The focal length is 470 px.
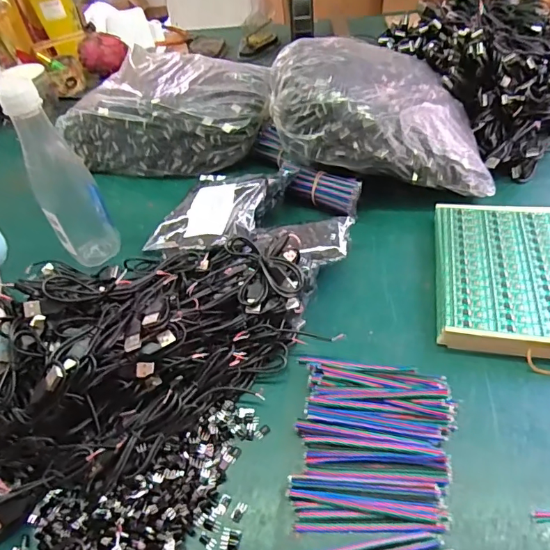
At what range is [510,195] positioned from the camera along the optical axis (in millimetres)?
519

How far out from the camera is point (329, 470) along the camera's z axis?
32.8 cm

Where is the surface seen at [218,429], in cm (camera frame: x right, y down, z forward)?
(-4.3, 11.7, 35.6)

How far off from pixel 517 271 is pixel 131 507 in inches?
14.25

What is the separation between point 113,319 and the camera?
38.3 cm

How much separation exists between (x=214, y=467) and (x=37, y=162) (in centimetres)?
31.9

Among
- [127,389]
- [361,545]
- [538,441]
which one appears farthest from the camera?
[127,389]

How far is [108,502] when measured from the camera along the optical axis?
1.062 feet

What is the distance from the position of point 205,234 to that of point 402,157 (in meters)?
0.22

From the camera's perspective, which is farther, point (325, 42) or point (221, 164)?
point (221, 164)

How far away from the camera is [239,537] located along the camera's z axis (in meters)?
0.30

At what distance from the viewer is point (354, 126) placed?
1.587ft

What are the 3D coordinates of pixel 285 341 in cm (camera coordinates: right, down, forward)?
(0.9, 5.7, 40.0)

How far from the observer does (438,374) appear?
372 mm

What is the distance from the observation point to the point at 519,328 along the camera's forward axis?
0.37 meters

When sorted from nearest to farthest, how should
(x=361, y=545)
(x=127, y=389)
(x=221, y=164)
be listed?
(x=361, y=545) → (x=127, y=389) → (x=221, y=164)

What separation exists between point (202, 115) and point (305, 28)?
353 mm

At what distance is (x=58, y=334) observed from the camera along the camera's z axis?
377 millimetres

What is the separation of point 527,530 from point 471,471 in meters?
0.04

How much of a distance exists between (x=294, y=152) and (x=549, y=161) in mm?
305

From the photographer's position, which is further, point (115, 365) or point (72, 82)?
point (72, 82)

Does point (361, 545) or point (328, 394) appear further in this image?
point (328, 394)

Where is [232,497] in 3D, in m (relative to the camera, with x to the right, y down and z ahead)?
(-0.029, 0.153, 0.322)
